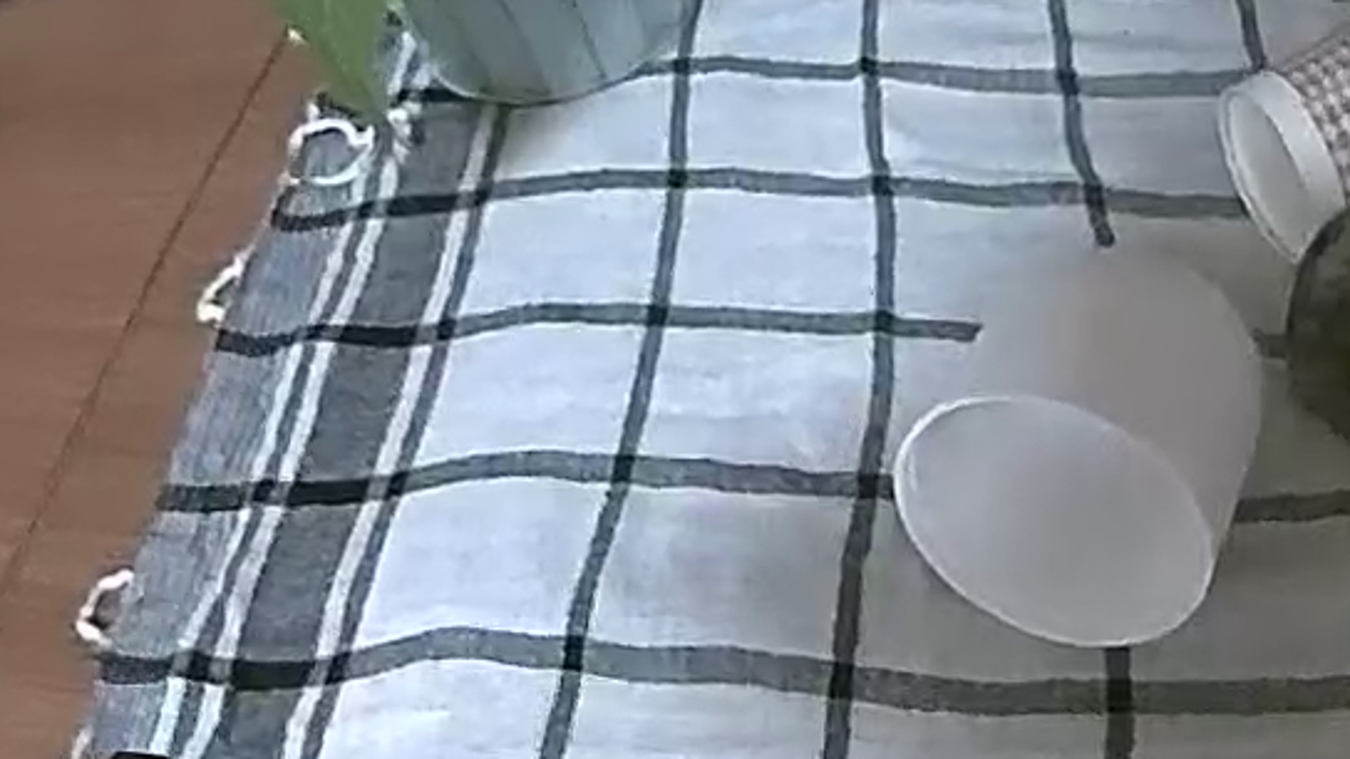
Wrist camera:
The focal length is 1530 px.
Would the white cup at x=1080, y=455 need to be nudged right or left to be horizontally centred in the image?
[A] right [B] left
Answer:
B
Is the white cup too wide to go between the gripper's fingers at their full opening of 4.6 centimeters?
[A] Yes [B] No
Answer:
A
